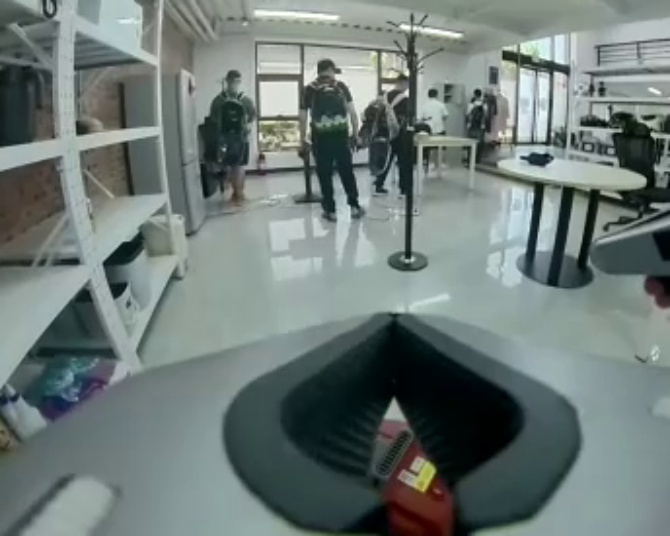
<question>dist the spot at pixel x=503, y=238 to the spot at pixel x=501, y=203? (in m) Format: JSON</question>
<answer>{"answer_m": 1.15}</answer>
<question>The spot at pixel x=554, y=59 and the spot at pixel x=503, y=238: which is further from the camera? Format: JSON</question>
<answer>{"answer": "spot at pixel x=554, y=59"}</answer>
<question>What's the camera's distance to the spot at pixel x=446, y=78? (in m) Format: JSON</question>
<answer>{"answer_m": 4.46}</answer>
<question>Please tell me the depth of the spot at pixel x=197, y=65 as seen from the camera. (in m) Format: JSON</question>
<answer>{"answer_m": 4.26}</answer>
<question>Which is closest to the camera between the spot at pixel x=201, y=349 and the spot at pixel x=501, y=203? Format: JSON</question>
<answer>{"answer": "spot at pixel x=201, y=349"}</answer>
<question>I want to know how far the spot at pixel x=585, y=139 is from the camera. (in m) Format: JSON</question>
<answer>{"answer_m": 2.92}</answer>
